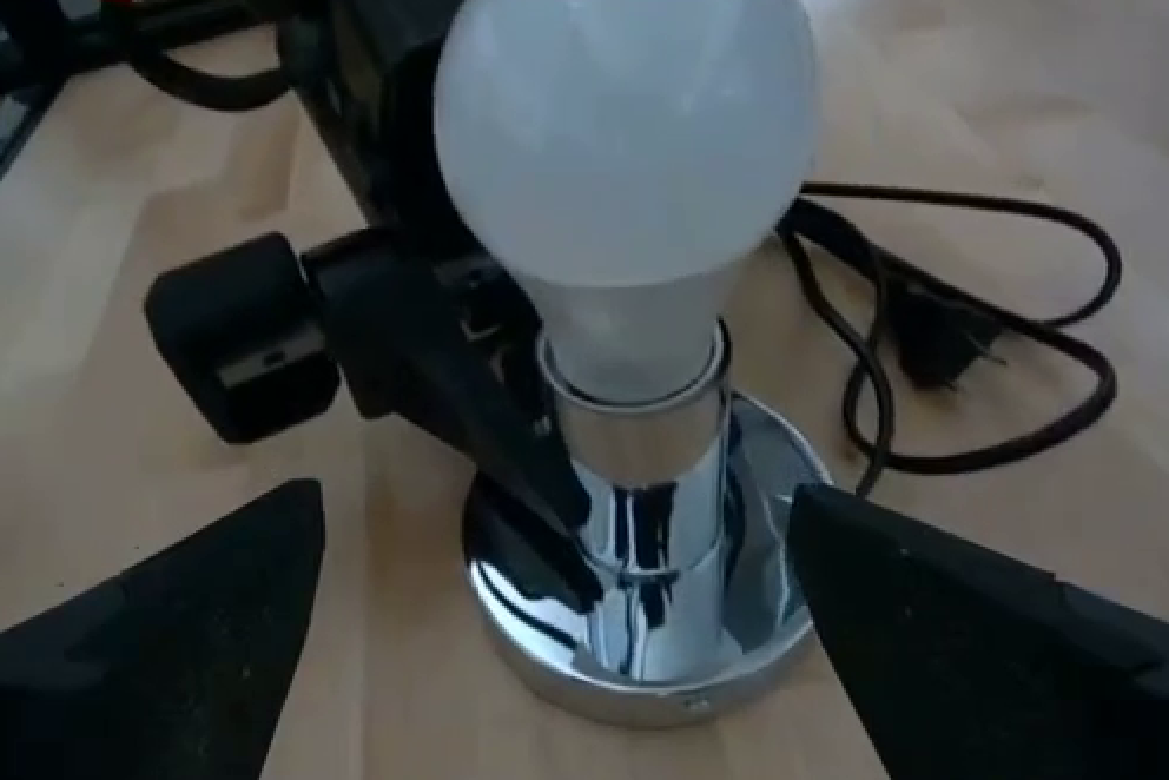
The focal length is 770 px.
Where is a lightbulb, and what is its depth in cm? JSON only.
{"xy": [628, 102], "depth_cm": 10.9}
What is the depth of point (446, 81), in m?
0.120
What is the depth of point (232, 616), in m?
0.078
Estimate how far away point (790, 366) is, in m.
0.246
